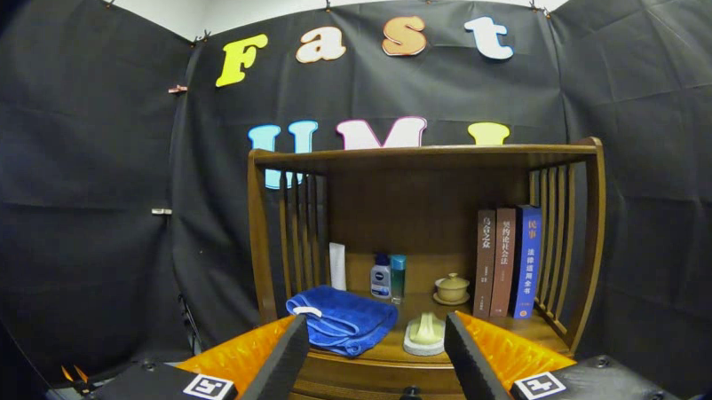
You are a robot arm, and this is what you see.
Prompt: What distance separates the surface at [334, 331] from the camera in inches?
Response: 18.1 inches

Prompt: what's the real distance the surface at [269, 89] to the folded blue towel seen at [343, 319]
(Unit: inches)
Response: 47.2 inches

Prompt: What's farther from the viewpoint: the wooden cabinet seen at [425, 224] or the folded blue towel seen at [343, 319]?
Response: the wooden cabinet

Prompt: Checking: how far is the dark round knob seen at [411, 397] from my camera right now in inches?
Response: 14.4 inches

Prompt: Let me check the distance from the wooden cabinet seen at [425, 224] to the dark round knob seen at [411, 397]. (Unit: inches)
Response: 18.9 inches

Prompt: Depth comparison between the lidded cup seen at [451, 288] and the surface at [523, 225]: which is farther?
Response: the lidded cup seen at [451, 288]

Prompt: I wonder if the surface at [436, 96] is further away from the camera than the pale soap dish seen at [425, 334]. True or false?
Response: true

